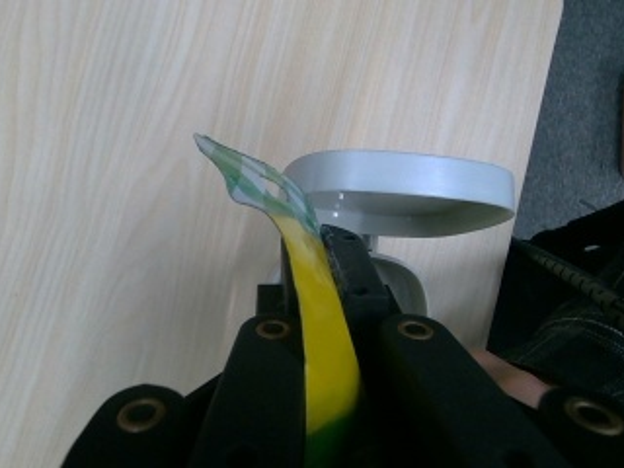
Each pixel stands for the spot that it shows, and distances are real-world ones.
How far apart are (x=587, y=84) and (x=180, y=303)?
1.121 meters

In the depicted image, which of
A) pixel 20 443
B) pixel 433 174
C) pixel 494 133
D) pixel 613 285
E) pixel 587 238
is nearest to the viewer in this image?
pixel 433 174

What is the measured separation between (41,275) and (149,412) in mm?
261

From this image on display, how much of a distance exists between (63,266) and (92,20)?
16.9cm

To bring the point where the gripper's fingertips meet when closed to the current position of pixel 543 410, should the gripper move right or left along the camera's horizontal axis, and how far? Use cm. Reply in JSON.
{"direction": "right", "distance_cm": 3.0}

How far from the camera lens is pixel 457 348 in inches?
2.68

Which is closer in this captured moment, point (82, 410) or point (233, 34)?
point (82, 410)

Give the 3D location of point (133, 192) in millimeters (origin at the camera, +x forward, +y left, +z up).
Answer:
(277, 120, 28)

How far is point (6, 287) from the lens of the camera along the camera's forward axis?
0.860 ft

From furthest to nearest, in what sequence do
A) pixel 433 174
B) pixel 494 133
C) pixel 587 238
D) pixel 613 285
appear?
pixel 587 238, pixel 494 133, pixel 613 285, pixel 433 174

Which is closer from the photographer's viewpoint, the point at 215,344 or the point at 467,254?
the point at 215,344

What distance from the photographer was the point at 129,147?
27.8 centimetres

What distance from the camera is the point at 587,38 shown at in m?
1.038

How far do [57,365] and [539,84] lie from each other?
1.285 ft

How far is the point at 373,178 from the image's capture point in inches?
4.63

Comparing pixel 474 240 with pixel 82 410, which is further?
pixel 474 240

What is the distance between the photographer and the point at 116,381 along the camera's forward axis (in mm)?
270

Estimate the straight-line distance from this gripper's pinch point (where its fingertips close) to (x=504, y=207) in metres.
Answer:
0.059

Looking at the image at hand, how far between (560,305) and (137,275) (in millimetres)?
290

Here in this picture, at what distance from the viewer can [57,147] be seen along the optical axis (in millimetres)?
271

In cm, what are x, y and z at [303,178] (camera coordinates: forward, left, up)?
(10.7, 0.2, 1.4)

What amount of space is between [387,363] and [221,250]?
22.8 cm

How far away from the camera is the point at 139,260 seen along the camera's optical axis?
0.904ft

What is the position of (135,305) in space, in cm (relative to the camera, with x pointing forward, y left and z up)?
(27.4, 11.8, -4.7)

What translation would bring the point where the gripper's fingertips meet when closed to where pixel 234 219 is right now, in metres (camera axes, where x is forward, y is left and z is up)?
(0.172, 0.054, 0.018)

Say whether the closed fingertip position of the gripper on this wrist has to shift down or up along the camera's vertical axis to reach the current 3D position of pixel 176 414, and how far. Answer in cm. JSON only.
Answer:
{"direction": "down", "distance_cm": 1.7}

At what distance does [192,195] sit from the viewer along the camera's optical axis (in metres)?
0.283
